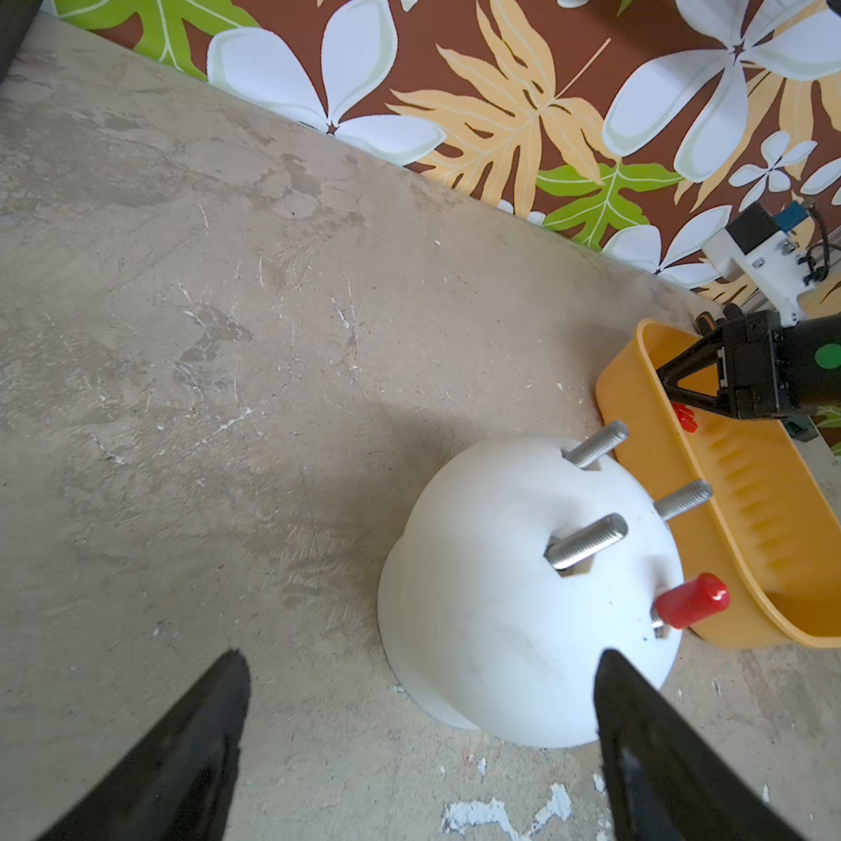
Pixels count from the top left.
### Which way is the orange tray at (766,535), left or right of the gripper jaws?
Right

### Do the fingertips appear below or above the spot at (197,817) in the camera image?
Above

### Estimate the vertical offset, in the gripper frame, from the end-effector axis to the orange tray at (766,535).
18.1 centimetres down

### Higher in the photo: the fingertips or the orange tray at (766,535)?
The orange tray at (766,535)

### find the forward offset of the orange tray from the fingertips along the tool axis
25.3 centimetres

